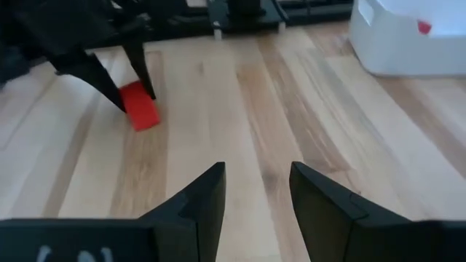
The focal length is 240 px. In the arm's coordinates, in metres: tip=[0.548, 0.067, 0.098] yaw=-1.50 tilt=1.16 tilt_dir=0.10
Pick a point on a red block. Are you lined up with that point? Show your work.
Red block: at (140, 105)
Spot straight below the gripper: (258, 248)
Offset right in the image ≈ -0.124 m
Offset up in the image ≈ 0.149 m
Image right, in the arm's axes = (cos(yaw), sin(yaw)) = (cos(-1.50), sin(-1.50)) = (0.071, -0.997)
Image up, in the arm's axes = (-sin(yaw), cos(yaw)) = (0.997, 0.071)
Move = offset right × image right + offset up × image up = -0.124 × (0.071, -0.997) + 0.149 × (0.997, 0.071) = (0.140, 0.134) m
Goal = tip + move = (0.548, 0.067) + (0.140, 0.134) = (0.688, 0.201) m
Length of the move = √(0.140² + 0.134²) = 0.194 m
Lined up (within 0.02 m)? 0.194 ≥ 0.02, so no
